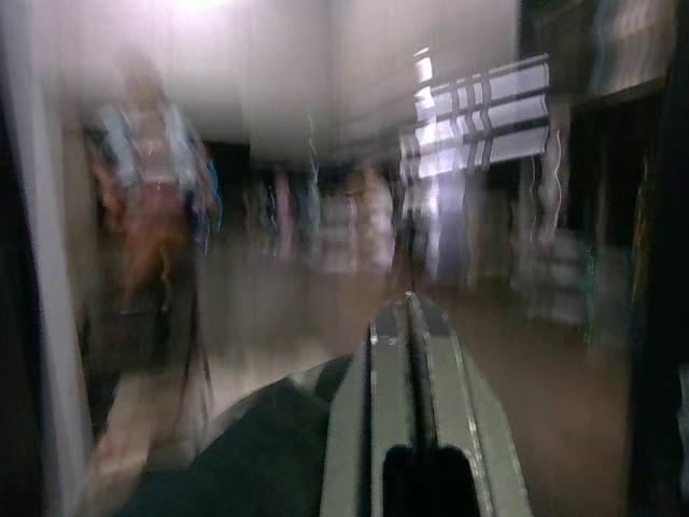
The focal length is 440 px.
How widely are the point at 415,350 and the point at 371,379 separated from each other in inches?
0.42

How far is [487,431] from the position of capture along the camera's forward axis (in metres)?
0.07

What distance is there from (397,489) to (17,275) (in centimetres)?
102.2

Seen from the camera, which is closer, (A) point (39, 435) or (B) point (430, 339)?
(B) point (430, 339)

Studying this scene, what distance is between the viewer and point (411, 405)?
7.2cm

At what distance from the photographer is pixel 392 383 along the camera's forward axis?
7.4cm

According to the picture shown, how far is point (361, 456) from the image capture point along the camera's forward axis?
64 mm

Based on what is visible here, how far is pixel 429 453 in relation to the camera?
0.07 m

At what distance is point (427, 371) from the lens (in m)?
0.08

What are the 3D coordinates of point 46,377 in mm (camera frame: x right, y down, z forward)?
(-670, 267, 971)

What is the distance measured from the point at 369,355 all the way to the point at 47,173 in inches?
42.61

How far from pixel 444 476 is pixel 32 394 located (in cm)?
107.8

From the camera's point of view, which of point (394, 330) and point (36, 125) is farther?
point (36, 125)

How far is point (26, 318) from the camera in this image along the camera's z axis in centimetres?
87.6

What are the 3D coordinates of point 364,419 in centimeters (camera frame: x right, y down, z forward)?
(0.3, 2.6, 6.9)

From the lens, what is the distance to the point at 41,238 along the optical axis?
2.955 feet

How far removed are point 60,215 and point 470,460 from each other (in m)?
1.14

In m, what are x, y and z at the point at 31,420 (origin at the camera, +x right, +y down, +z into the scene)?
(-0.646, 0.333, 0.893)

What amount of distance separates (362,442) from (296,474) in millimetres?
24

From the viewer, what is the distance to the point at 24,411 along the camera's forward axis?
2.935 ft
